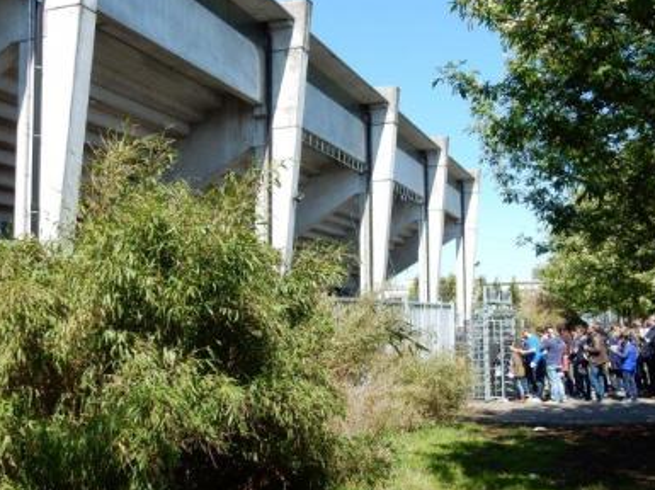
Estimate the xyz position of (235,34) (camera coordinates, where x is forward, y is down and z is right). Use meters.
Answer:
(18.46, -4.77, -2.08)

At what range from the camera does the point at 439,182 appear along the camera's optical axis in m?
35.4

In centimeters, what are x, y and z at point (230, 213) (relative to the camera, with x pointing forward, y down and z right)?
(593, -23, -71)

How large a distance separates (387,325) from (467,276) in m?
31.4

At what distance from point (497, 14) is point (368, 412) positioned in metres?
5.05

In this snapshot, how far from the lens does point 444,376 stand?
13.2 meters

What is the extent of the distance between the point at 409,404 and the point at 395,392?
3.14 ft

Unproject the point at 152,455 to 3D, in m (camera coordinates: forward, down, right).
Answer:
(4.66, 1.20, -1.00)

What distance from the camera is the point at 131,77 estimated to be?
1708 cm

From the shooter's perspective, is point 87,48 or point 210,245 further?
point 87,48

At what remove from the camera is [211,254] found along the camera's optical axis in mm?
5231

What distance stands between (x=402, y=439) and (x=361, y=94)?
1728cm

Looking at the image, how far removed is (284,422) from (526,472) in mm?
4223

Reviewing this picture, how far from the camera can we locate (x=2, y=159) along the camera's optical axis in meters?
17.6

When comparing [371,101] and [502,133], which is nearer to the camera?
[502,133]

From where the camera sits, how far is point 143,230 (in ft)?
16.6

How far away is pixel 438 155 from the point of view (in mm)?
35366

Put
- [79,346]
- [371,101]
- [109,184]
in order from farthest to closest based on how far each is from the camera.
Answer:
[371,101], [109,184], [79,346]

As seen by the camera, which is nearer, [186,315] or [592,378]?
[186,315]

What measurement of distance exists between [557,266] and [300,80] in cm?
2430

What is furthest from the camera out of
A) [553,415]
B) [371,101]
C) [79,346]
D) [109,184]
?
[371,101]

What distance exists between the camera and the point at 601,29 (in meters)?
8.39

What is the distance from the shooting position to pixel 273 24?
19620 millimetres
